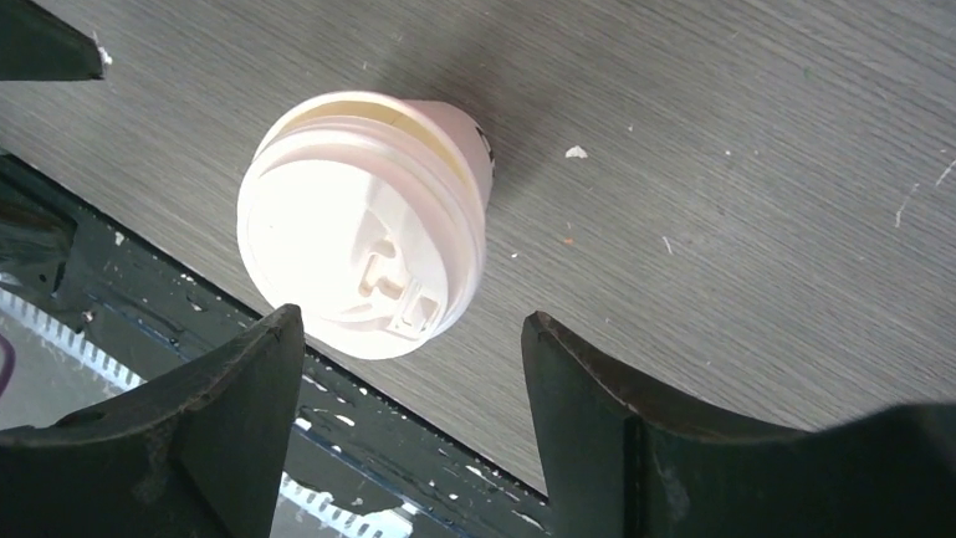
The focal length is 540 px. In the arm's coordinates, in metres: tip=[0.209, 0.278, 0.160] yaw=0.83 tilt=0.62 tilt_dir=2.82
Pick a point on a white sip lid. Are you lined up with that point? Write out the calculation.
White sip lid: pixel (353, 241)
Going straight down, the gripper lands at: (431, 288)
Error right in the picture ≈ -0.026 m
Error up in the picture ≈ 0.013 m
Picture right, in the arm's axes = (cos(yaw), sin(yaw)) = (cos(0.83), sin(0.83)) = (0.675, 0.738)
Picture up, in the arm's axes = (-sin(yaw), cos(yaw)) = (-0.738, 0.675)
Move = error right × picture right + error up × picture up = -0.026 × (0.675, 0.738) + 0.013 × (-0.738, 0.675) = (-0.027, -0.010) m
New position = tip + move = (0.209, 0.278) + (-0.027, -0.010) = (0.182, 0.268) m
Distance to move = √((-0.027)² + (-0.010)²) = 0.029 m
Lined up (within 0.02 m)? 0.029 ≥ 0.02, so no
